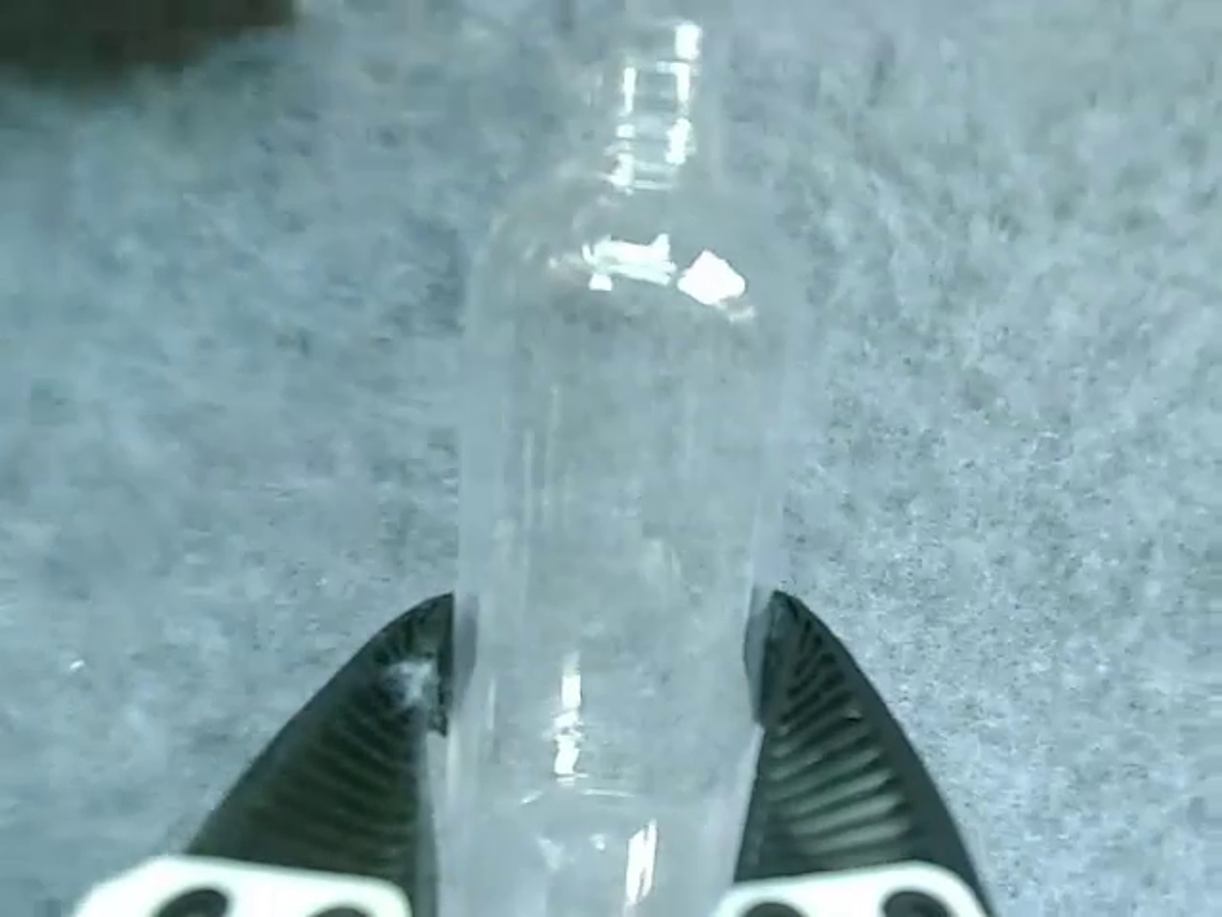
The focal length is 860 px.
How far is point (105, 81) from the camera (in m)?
0.145
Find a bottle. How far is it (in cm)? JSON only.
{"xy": [634, 329], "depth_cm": 15.1}
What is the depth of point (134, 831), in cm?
17.1
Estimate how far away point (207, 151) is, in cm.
14.9
